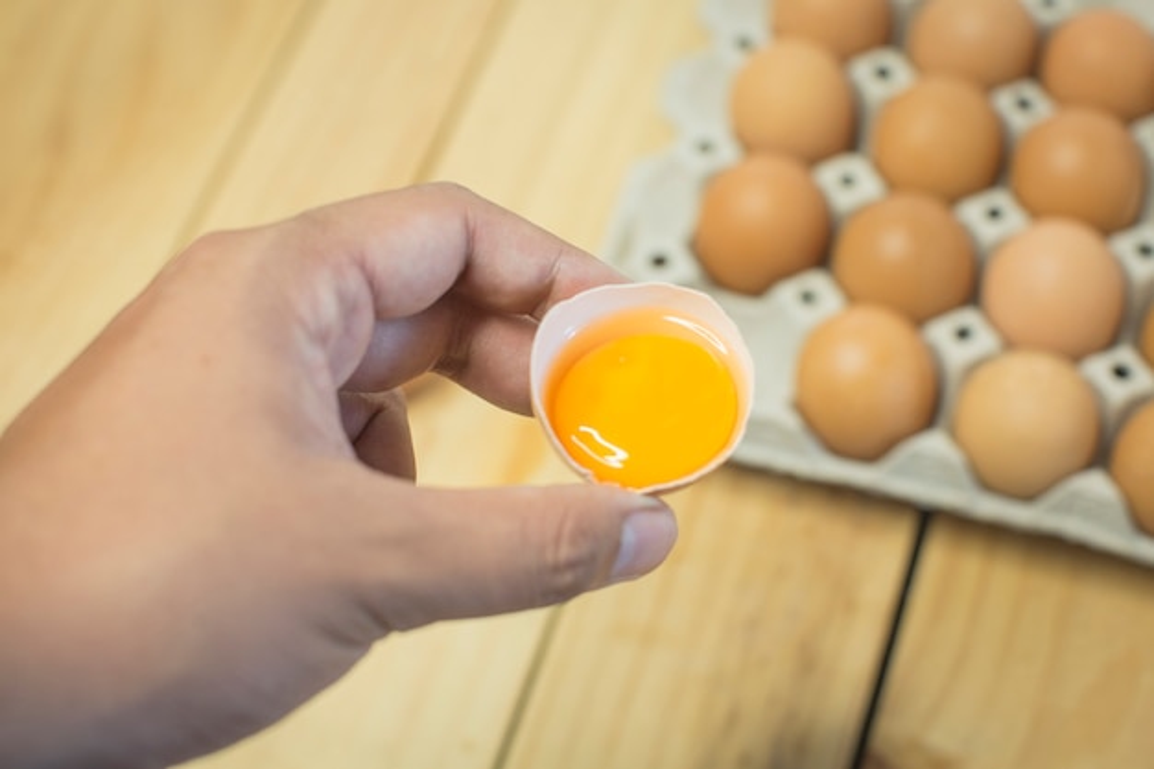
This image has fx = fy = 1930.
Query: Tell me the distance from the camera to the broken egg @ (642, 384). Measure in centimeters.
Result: 41.7
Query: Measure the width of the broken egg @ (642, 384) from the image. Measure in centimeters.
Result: 4.5
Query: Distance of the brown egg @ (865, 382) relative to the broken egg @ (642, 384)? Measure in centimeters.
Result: 10.7
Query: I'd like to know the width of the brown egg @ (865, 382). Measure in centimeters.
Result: 4.1
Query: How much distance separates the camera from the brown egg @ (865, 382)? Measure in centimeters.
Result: 50.5
